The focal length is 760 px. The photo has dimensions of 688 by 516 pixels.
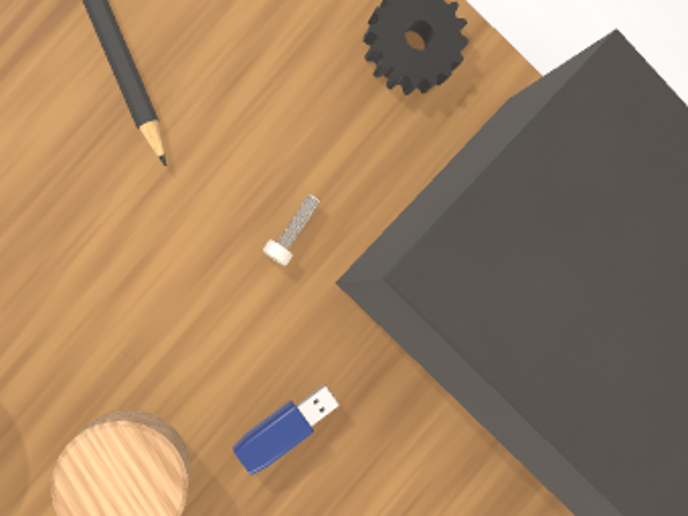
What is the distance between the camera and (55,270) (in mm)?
246

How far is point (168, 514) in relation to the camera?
22.3 centimetres

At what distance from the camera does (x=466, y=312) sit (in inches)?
7.66

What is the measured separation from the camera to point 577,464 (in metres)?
0.198

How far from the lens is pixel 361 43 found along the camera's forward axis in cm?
26.8

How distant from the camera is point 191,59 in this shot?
25.7 cm

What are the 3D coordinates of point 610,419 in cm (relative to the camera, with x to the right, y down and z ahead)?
(7.0, 4.3, 20.0)

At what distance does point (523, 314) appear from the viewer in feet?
0.647

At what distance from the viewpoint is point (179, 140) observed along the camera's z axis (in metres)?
0.255
